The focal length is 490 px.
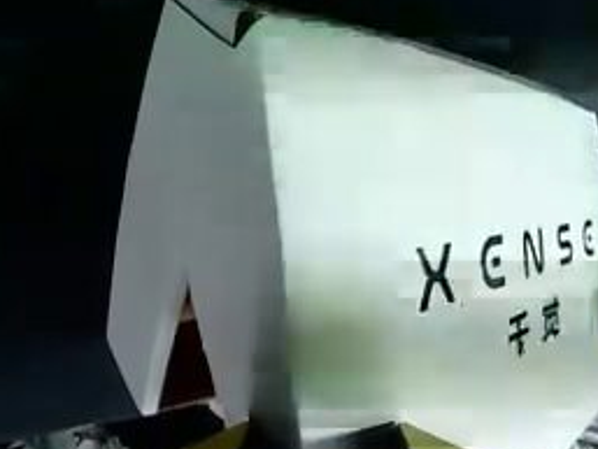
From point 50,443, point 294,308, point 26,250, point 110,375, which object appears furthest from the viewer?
point 50,443

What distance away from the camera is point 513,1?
184 millimetres

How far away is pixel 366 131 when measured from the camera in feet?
0.351

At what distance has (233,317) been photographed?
0.114m

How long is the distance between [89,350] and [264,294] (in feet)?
0.421

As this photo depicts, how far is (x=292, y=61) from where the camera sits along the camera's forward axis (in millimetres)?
96

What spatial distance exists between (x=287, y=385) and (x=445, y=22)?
0.483 feet

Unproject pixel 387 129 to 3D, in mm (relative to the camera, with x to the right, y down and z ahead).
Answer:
(20, -22, 111)

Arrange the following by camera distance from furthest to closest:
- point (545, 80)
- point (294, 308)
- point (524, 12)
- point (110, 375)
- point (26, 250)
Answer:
point (545, 80), point (110, 375), point (524, 12), point (26, 250), point (294, 308)

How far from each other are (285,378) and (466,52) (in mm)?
157

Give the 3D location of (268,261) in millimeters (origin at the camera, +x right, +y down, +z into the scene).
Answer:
(-6, 8, 101)

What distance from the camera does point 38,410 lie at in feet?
0.660

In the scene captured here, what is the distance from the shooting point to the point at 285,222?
0.321ft

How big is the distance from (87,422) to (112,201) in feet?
0.466

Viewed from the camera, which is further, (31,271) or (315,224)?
(31,271)

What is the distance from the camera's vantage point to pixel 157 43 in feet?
0.396

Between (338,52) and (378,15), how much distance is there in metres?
0.069

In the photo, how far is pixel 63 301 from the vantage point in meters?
0.169

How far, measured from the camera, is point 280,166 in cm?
9.6

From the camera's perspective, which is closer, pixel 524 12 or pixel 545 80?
pixel 524 12

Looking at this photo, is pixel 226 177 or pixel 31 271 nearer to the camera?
pixel 226 177

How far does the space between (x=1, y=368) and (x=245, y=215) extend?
0.475 ft

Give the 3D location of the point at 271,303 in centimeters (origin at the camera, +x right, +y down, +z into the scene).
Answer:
(-0.6, 1.7, 10.3)
